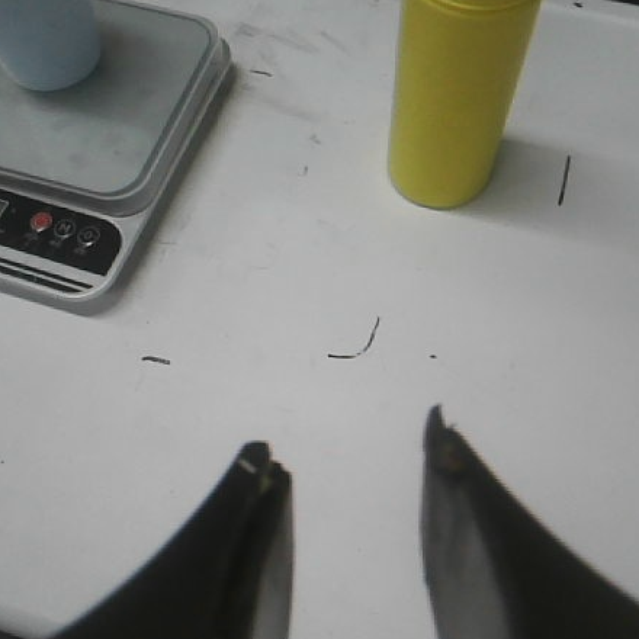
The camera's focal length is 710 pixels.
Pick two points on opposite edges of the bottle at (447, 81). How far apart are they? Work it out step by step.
Real span: about 5.7 cm
Endpoints: (396, 77), (515, 88)
Span in the image = sqrt((515 - 396)^2 + (88 - 77)^2) = 120 px
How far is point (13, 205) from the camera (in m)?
0.400
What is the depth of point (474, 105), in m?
0.346
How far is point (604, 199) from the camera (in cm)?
43.2
